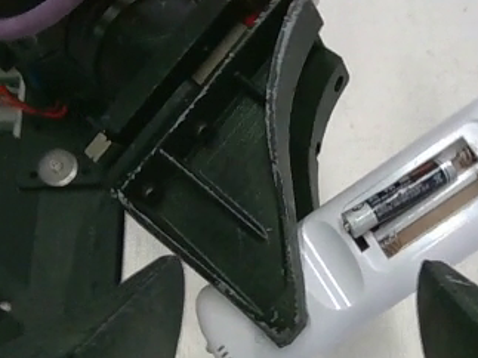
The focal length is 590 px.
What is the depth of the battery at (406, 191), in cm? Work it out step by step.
Actual size ≈ 5.0 cm
Edges: (347, 228), (470, 152)
Size in the image = sqrt((470 - 347)^2 + (228 - 152)^2) = 145 px
Distance = focal length * actual size / size in the image = 590 * 5.0 / 145 = 20.3 cm
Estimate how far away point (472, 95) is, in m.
0.465
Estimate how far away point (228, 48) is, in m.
0.216
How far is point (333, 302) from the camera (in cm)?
20.0
